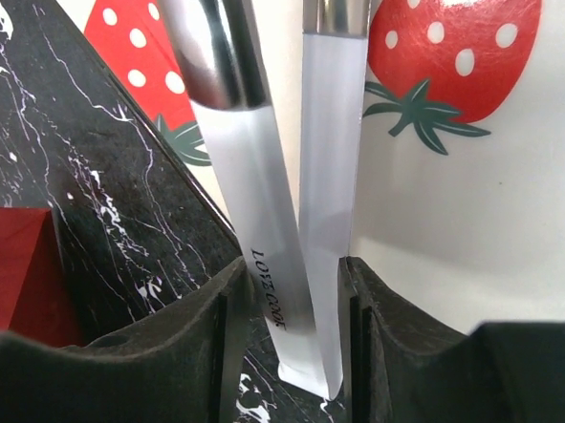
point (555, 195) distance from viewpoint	4.7 inches
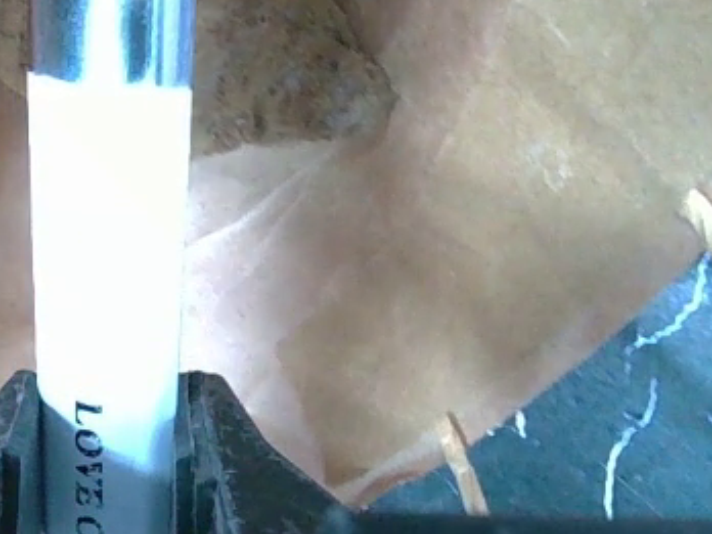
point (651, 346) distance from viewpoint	8.9 inches
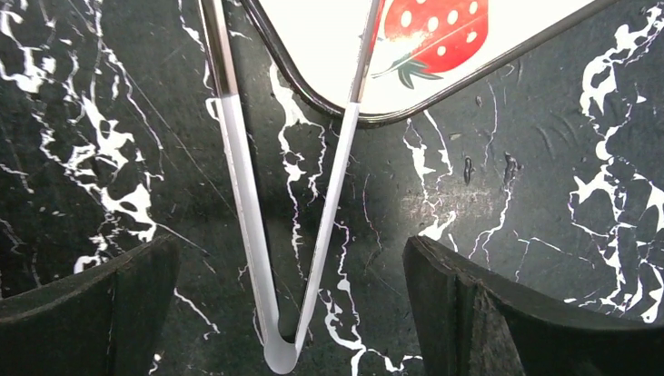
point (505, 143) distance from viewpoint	8.0 inches
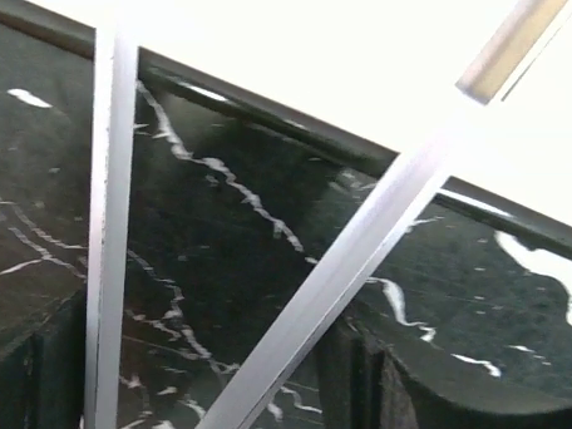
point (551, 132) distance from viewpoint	5.2 inches
